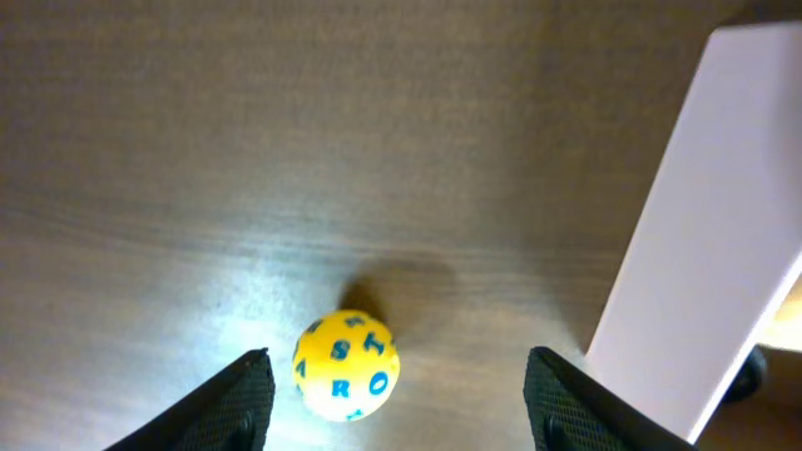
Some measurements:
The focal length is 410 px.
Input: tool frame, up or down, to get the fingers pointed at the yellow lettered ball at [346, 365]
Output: down
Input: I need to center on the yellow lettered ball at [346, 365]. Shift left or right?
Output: left
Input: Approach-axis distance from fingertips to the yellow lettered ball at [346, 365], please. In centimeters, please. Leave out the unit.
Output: 9.9
